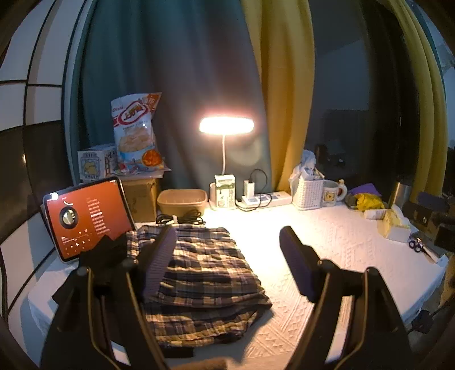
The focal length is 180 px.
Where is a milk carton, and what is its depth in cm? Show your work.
Pixel: (225, 191)
Edges: (224, 174), (226, 208)
Apparent span = √((226 − 224)² + (208 − 174)²) = 34 px
True span ≈ 11.8 cm
Depth = focal length × true span ÷ apparent span = 180 × 11.8 ÷ 34 = 62.5 cm
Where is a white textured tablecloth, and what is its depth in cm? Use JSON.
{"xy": [327, 245], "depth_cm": 39.0}
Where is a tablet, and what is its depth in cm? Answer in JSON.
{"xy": [85, 216], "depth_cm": 33.4}
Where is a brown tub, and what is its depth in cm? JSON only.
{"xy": [182, 199], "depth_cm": 58.0}
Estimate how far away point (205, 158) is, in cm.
55.1
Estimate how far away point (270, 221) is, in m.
0.522
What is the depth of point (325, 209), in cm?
56.6
